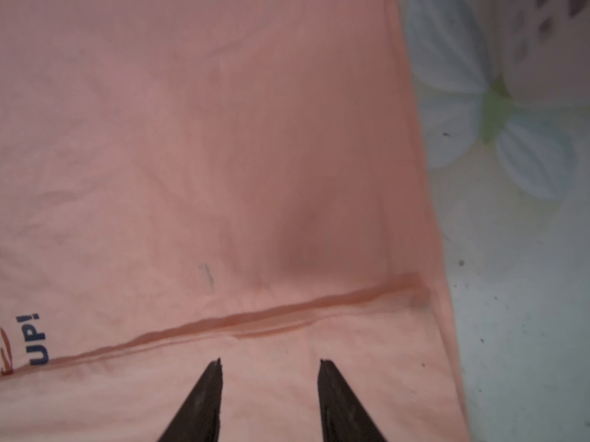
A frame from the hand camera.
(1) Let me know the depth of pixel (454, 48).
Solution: Roughly 0.127 meters.
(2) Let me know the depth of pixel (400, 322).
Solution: Roughly 0.135 meters.
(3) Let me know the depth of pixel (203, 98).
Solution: Roughly 0.127 meters.
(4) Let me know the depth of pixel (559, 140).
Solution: Roughly 0.130 meters.
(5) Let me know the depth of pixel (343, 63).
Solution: Roughly 0.127 meters.
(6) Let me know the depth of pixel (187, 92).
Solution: Roughly 0.126 meters.
